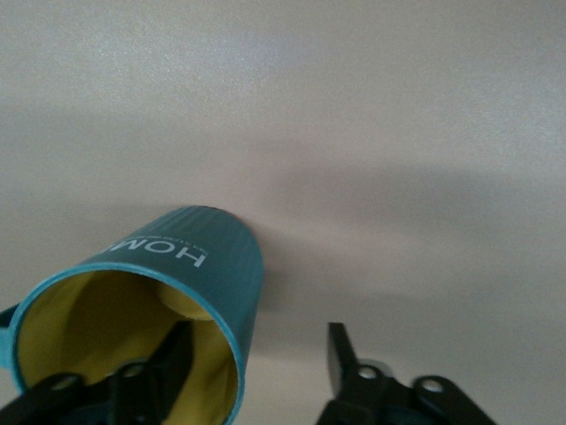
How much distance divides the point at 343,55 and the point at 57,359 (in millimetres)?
190

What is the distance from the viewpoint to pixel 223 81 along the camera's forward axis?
0.184 meters

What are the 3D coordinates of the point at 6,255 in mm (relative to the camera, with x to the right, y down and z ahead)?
(-176, 26, 215)

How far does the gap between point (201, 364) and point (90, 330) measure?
0.179 ft

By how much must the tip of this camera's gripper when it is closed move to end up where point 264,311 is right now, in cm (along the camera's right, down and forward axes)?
(-0.2, 0.2, 5.3)

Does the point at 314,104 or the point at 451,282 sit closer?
the point at 314,104

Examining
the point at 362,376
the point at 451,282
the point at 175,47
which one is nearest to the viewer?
the point at 362,376

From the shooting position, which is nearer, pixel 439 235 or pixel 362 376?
pixel 362 376

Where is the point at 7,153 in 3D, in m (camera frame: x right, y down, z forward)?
(-0.163, -0.035, 0.199)

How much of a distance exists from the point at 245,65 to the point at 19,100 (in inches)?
5.12

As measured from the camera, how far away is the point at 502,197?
0.192 meters

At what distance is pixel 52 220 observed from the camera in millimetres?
208

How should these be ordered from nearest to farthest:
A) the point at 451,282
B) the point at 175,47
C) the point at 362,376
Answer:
the point at 362,376 < the point at 175,47 < the point at 451,282

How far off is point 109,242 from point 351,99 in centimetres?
16.6

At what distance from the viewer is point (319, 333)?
218 millimetres

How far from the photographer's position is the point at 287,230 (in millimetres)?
203

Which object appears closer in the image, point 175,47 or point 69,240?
point 175,47

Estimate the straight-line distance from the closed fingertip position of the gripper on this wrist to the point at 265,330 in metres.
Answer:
0.058

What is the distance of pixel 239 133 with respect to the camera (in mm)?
190

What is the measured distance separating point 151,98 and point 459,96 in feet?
0.546

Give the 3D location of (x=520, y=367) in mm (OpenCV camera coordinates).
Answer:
(151, 98, 218)

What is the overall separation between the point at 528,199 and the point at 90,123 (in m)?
0.252

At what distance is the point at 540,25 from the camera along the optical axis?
171 mm

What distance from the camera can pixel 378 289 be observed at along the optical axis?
0.209 metres

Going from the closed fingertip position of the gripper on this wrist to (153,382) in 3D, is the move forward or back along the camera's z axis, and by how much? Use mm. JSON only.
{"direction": "back", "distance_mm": 51}

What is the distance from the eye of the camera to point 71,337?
14.2 cm

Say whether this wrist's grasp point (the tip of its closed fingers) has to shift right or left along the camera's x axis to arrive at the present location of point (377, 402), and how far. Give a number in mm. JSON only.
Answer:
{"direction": "right", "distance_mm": 37}
